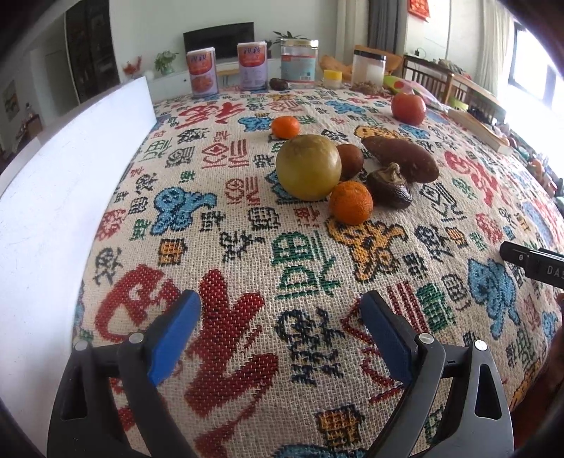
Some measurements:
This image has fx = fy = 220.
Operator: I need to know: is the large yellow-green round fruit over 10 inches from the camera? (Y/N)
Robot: N
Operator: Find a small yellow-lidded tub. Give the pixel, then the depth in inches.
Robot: (332, 78), 16.5 inches
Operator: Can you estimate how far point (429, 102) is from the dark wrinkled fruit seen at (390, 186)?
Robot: around 21.5 inches
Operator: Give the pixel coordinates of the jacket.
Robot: no jacket in view
